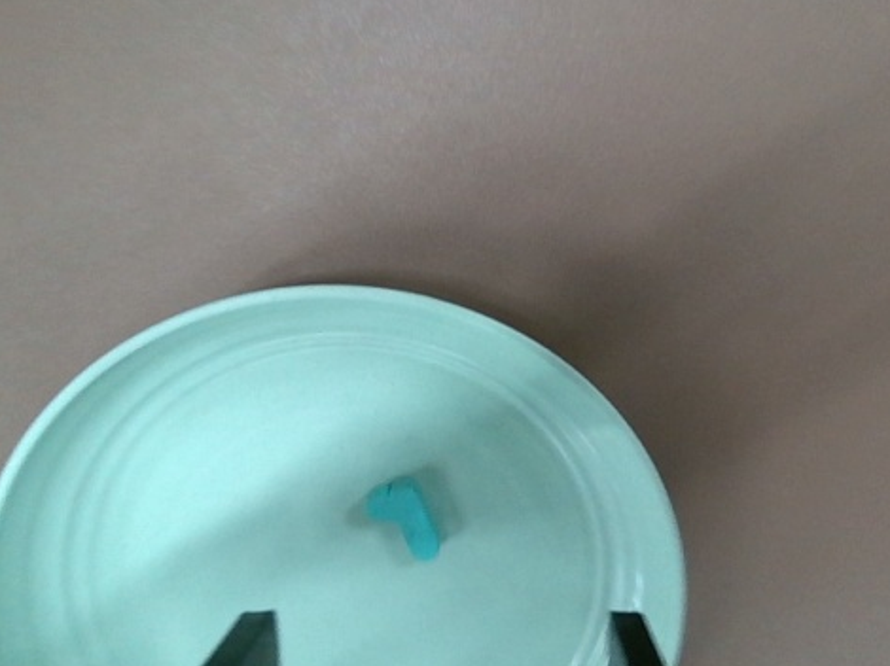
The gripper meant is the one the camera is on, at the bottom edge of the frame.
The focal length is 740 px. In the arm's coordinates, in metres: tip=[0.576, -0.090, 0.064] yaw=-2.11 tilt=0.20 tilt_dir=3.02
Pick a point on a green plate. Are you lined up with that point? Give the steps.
Green plate: pixel (190, 487)
Spot straight below the gripper: (437, 518)
Gap right in the picture: about -0.072 m
Gap up in the picture: about 0.013 m
Picture right, in the arm's axes = (cos(yaw), sin(yaw)) = (cos(-2.11), sin(-2.11)) = (-0.513, -0.858)
Picture up, in the arm's axes = (-sin(yaw), cos(yaw)) = (0.858, -0.513)
Move = gap right * picture right + gap up * picture up = -0.072 * (-0.513, -0.858) + 0.013 * (0.858, -0.513) = (0.048, 0.055) m
Target = tip + move = (0.576, -0.090) + (0.048, 0.055) = (0.624, -0.035) m
Length of the move = sqrt(0.048^2 + 0.055^2) = 0.073 m
Lined up (within 0.02 m)? 0.073 >= 0.02, so no
